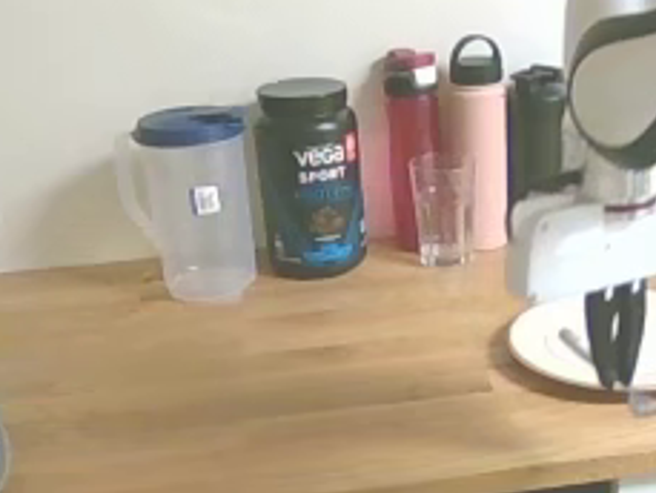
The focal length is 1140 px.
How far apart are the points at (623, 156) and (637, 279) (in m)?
0.211
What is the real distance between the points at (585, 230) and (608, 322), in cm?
8.9
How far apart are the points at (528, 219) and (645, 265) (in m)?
0.121
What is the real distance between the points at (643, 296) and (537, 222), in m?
0.138
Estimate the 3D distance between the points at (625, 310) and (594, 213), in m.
0.101
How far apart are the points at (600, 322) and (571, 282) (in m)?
0.061
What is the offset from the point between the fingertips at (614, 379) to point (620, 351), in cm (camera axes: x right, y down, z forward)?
0.2, -2.4, -2.4
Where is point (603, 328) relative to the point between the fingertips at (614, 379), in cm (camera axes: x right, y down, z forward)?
-1.5, -4.2, -3.9
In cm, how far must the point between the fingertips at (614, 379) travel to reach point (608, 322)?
6.3
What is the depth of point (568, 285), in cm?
90.7
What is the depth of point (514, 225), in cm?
88.0
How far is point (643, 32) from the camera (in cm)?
71.3
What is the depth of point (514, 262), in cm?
89.6
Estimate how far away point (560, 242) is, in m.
0.892
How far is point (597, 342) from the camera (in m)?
0.973
